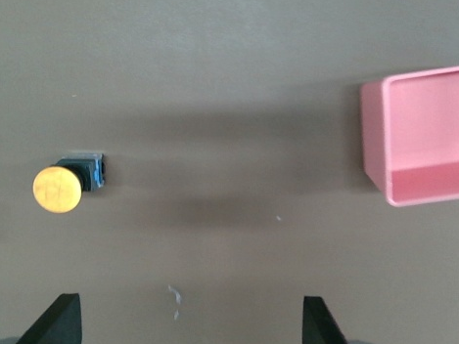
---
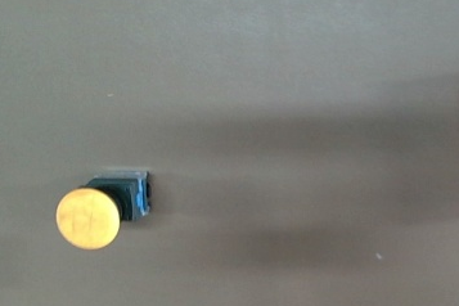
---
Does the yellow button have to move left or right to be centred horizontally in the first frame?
right
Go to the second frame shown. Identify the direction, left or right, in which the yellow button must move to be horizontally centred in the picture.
right
